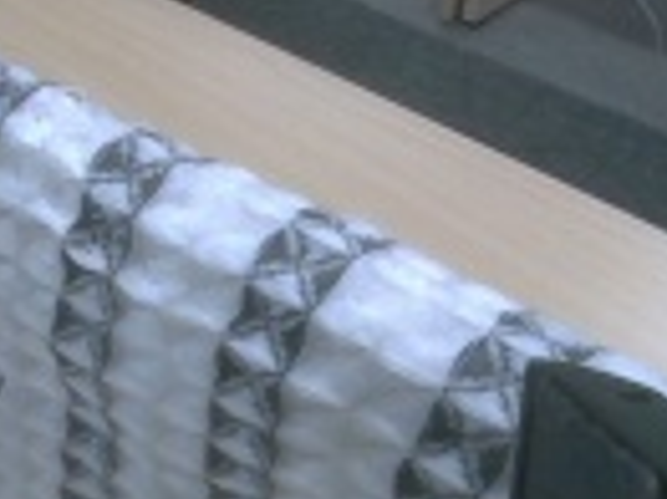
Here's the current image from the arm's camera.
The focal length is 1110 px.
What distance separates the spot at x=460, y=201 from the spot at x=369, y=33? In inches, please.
53.0 in
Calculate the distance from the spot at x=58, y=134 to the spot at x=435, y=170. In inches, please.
13.7 in
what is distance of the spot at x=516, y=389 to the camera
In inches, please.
5.9 in
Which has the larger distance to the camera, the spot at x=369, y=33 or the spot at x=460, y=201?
the spot at x=369, y=33
